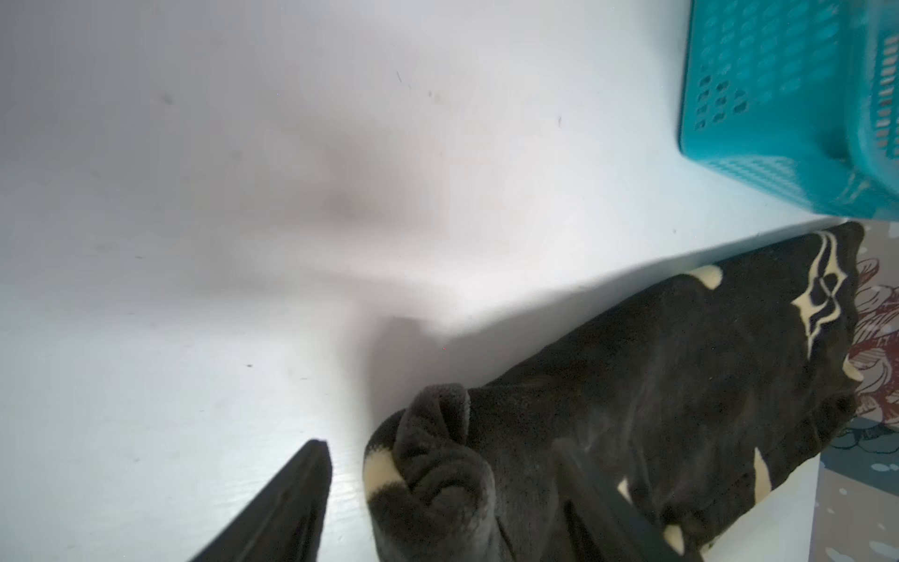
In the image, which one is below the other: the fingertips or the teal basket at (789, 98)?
the fingertips
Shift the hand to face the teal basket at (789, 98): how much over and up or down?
21.1 cm to the right, then 9.2 cm up
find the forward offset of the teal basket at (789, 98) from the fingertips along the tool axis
15.5 cm
